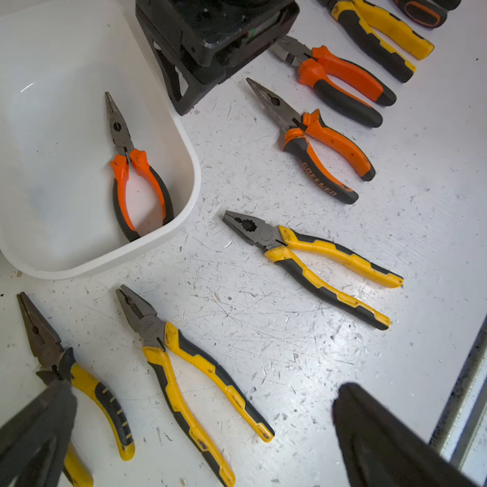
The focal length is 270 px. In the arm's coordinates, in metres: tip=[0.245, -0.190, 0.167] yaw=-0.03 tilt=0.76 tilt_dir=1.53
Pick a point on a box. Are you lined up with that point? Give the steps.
Box: at (44, 178)
Going straight down, the gripper lands at: (202, 355)
Error right in the picture ≈ -0.166 m
Error up in the picture ≈ 0.161 m
Picture right, in the arm's axes = (cos(yaw), sin(yaw)) = (cos(-0.03), sin(-0.03)) = (1.000, -0.030)
Picture up, in the arm's axes = (-sin(yaw), cos(yaw)) = (0.030, 1.000)
Move = error right × picture right + error up × picture up = -0.166 × (1.000, -0.030) + 0.161 × (0.030, 1.000) = (-0.161, 0.166) m
Goal = tip + move = (0.245, -0.190) + (-0.161, 0.166) = (0.084, -0.024) m
Distance to move = √((-0.161)² + 0.166²) = 0.231 m
Lined up (within 0.02 m)? 0.231 ≥ 0.02, so no
